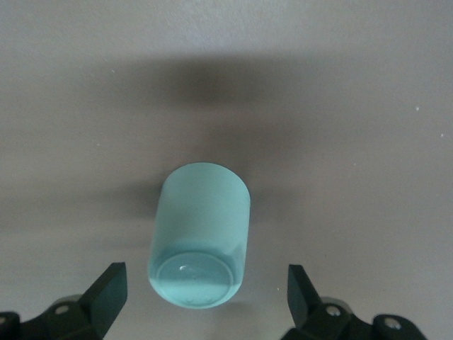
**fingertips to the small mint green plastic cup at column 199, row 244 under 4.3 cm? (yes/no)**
yes

